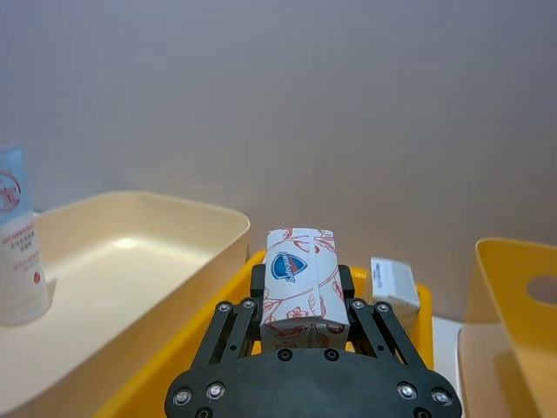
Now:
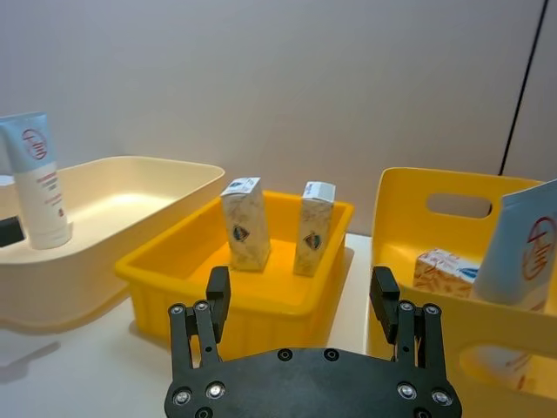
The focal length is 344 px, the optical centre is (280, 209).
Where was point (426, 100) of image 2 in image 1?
[537, 149]
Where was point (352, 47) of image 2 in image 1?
[435, 73]
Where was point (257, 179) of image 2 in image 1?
hidden
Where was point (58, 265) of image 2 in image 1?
out of view
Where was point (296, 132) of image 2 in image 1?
[347, 179]
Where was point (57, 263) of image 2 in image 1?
out of view
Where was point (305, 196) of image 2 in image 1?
[377, 291]
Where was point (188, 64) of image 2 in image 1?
[210, 85]
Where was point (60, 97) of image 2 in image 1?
[56, 117]
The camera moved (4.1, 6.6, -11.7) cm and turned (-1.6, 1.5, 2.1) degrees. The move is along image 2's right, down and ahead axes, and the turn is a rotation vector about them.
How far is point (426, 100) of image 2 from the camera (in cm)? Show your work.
In image 1: (537, 149)
Lens distortion: small
Without the rotation = (537, 149) rotated by (1.6, -1.5, -2.1) degrees = (522, 131)
Disparity in x = 522 − 426 = 96 px
Pixels from centre = 522 − 280 = 242 px
Depth = (focal length × move right − pixels from centre × move ahead) / disparity = (344 × 4.1 − 242 × (-11.7)) / 96 = (1410.4 − (-2831.4)) / 96 = 4241.8 / 96 = 44.2 cm
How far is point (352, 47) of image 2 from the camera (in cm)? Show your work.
In image 1: (435, 73)
Lens distortion: small
Without the rotation = (435, 73) rotated by (1.6, -1.5, -2.1) degrees = (421, 58)
Disparity in x = 421 − 352 = 69 px
Pixels from centre = 421 − 280 = 141 px
Depth = (focal length × move right − pixels from centre × move ahead) / disparity = (344 × 4.1 − 141 × (-11.7)) / 69 = (1410.4 − (-1649.7)) / 69 = 3060.1 / 69 = 44.3 cm
